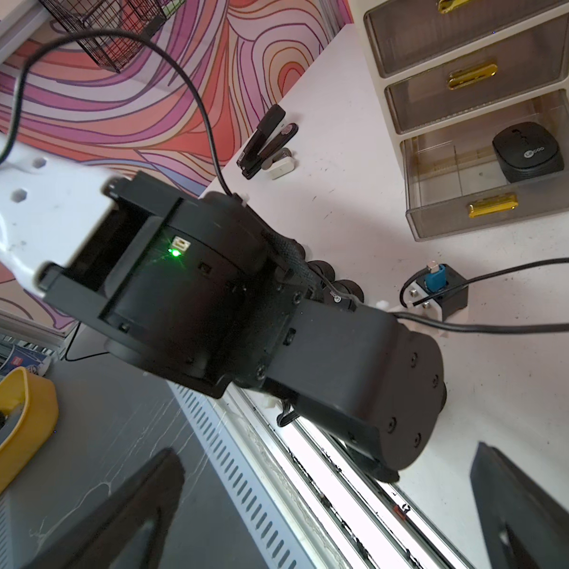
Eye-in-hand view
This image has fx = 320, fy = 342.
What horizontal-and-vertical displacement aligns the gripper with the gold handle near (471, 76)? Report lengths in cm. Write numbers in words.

right: sixteen centimetres; up: twelve centimetres

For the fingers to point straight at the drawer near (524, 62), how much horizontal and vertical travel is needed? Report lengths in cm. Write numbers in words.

right: twenty-one centimetres; up: fourteen centimetres

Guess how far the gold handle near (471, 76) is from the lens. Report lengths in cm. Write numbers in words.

thirty-seven centimetres

